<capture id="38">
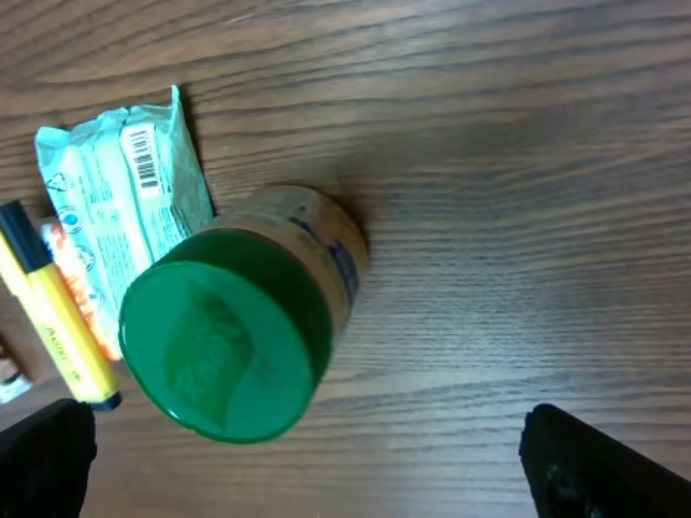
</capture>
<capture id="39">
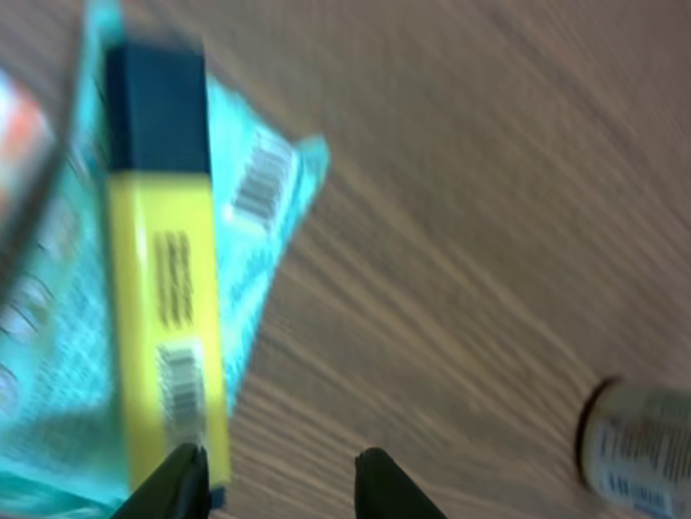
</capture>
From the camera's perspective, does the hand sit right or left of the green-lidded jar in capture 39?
Left
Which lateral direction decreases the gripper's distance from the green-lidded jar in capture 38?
Left
